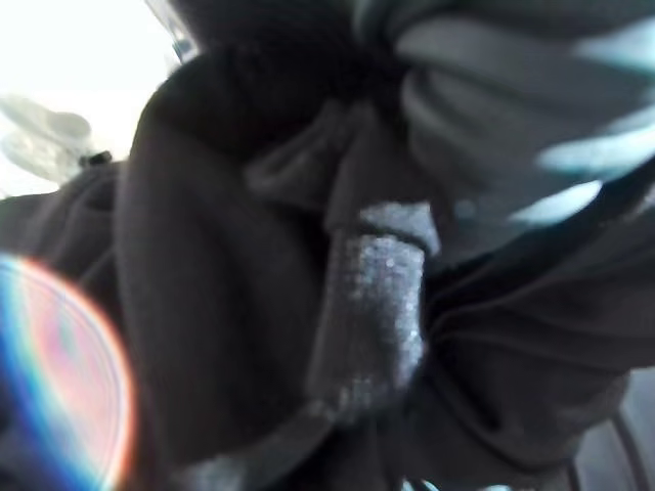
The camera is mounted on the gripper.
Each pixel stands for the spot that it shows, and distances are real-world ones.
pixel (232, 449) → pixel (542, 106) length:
8.9 centimeters.
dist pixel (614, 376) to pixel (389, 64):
10.3 centimeters.
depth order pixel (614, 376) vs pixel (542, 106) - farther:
Pixel (614, 376).
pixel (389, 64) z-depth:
6.4 centimeters.
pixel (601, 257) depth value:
7.4 centimeters.
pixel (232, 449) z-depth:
7.3 centimeters.
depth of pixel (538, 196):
6.5 centimeters.
